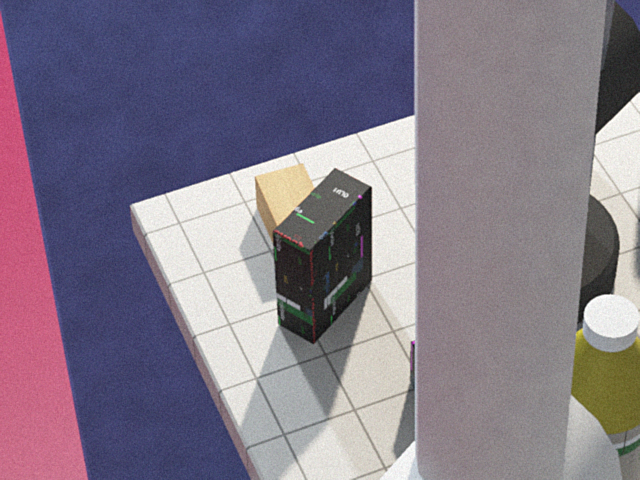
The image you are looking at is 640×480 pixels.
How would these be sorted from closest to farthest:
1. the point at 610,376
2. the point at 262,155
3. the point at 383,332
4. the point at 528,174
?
the point at 528,174 < the point at 610,376 < the point at 383,332 < the point at 262,155

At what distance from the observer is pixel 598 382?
115.6 centimetres

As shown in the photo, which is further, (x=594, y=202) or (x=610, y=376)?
(x=594, y=202)

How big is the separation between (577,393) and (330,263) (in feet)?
0.70

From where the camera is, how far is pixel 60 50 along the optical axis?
171.4cm

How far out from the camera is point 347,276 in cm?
134.3

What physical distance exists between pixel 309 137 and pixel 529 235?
1007 millimetres

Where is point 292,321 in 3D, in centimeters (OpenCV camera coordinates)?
(-1.8, 5.3, 134.5)

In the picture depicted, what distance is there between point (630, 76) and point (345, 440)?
0.29 m

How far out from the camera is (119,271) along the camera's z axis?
6.376 feet

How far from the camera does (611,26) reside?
4.038ft

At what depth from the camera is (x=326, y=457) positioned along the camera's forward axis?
1291 millimetres

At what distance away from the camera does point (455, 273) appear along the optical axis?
0.94 meters

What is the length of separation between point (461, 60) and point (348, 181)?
474 mm

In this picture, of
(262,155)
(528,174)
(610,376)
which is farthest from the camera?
(262,155)

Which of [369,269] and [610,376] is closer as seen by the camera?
[610,376]

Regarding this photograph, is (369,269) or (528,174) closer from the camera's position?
(528,174)

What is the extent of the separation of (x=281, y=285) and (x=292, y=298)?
1.1cm

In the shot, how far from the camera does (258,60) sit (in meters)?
1.81

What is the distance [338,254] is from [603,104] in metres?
0.20

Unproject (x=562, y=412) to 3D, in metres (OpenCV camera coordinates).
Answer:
(0.122, 0.087, 1.044)

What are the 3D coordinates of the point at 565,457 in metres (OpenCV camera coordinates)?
(0.131, 0.116, 1.106)

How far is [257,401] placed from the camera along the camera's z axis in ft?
4.33
